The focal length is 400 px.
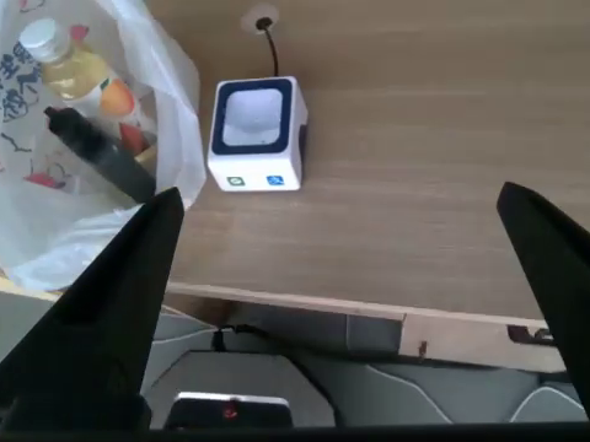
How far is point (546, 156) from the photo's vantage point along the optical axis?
1.367ft

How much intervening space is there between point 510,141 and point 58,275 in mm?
495

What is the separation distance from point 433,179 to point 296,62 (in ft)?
0.828

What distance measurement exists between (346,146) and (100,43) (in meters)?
0.355

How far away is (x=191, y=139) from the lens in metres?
0.443

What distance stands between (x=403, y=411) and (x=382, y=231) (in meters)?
0.759

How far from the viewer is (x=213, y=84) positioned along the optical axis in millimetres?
557

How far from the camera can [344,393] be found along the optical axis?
1.034 metres

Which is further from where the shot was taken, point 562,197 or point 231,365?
point 231,365

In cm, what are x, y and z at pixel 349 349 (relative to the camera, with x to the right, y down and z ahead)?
(14.3, 33.4, 103.7)

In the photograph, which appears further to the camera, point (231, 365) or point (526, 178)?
point (231, 365)

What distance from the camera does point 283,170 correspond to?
425mm

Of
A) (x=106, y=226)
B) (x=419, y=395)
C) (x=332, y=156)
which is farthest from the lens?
(x=419, y=395)

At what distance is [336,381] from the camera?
1.050 m

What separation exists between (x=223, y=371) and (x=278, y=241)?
682mm

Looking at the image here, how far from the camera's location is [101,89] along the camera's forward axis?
0.418 metres

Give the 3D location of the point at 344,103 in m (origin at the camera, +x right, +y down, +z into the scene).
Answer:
(0.063, -0.146, 0.498)

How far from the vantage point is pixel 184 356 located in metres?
1.085

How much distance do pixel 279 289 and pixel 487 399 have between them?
82.2cm

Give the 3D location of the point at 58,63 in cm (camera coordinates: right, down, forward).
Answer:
(-22.6, -15.2, 38.8)

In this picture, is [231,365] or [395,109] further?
[231,365]

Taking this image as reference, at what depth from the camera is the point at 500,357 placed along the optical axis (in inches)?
27.79

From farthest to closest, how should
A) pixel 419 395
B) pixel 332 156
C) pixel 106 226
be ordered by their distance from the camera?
1. pixel 419 395
2. pixel 332 156
3. pixel 106 226
